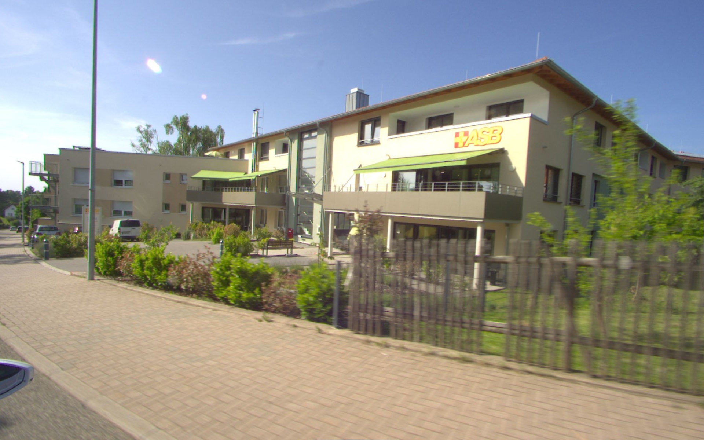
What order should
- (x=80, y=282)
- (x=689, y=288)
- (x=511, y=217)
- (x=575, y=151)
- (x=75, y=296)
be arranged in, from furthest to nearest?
1. (x=575, y=151)
2. (x=511, y=217)
3. (x=80, y=282)
4. (x=75, y=296)
5. (x=689, y=288)

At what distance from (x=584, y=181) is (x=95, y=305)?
2218 cm

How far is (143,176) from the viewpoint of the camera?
117 feet

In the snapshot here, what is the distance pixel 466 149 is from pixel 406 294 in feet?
28.6

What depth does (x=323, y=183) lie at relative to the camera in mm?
25509

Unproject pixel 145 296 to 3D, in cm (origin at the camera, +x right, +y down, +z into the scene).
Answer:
(-437, 141, 761)

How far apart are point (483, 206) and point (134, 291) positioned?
11.2m

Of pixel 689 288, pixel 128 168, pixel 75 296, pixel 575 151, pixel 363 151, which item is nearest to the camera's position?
pixel 689 288

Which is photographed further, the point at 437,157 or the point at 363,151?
the point at 363,151

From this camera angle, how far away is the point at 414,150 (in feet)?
64.5

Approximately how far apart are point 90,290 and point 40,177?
126 feet

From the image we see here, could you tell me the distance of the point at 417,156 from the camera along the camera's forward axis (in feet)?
64.0

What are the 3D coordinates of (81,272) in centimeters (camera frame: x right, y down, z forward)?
(-814, 134, 1082)

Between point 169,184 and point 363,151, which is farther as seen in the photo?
point 169,184

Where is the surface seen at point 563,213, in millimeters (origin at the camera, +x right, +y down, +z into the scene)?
(10466, -626, 17903)

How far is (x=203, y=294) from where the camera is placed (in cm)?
787

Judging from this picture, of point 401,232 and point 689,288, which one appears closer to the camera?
point 689,288

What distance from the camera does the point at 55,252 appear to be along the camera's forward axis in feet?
56.9

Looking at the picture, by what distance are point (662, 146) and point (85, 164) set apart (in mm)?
49634

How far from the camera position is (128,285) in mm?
8614

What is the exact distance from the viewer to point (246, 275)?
21.1 feet

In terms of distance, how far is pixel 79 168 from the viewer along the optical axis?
35476 mm

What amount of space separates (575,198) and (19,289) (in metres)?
23.3
